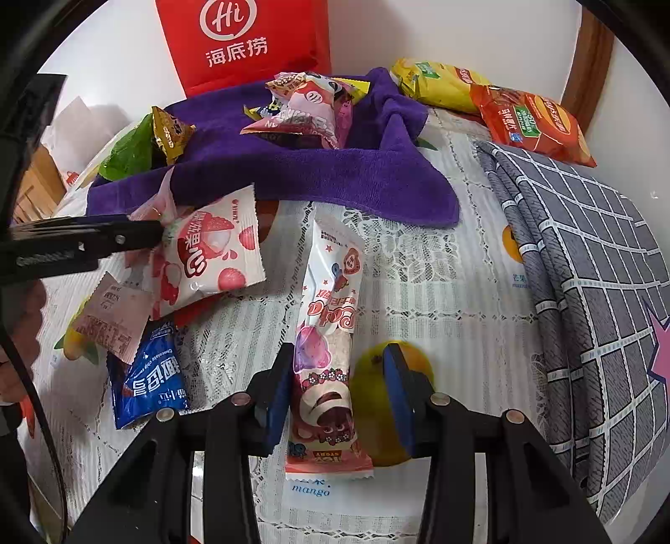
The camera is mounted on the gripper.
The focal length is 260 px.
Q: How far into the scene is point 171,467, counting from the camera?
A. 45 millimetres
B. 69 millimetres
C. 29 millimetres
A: A.
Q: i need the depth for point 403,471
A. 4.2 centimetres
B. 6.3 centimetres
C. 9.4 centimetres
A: C.
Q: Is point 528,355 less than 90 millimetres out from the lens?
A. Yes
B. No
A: B.
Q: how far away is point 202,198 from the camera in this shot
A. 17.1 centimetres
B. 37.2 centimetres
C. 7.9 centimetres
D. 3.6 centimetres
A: A.
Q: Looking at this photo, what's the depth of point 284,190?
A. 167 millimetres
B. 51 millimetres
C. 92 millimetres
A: A.
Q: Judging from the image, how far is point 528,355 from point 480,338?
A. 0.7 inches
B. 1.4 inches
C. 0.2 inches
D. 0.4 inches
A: B.
